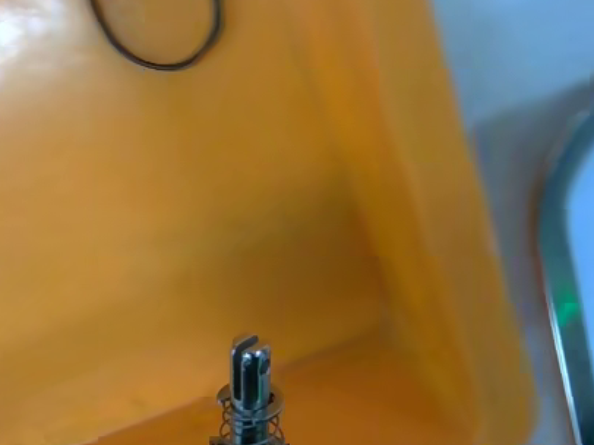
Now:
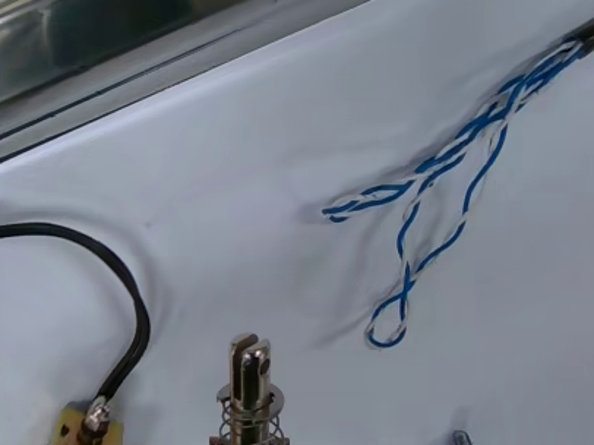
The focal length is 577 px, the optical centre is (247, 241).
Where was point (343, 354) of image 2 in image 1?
out of view
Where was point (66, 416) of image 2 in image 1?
out of view
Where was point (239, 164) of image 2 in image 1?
out of view
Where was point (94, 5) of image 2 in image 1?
out of view
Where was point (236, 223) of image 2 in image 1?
out of view
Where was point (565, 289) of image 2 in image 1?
out of view
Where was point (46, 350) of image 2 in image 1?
out of view
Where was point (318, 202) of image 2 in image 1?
out of view
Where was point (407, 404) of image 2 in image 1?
out of view
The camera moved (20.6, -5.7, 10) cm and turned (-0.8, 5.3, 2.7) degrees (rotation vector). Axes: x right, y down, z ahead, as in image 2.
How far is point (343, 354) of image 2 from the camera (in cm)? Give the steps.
Same point in image 1: out of view, so can't triangulate
Depth ≈ 14.5 cm
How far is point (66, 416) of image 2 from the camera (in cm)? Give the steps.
Same point in image 1: out of view, so can't triangulate
Depth ≈ 13.1 cm
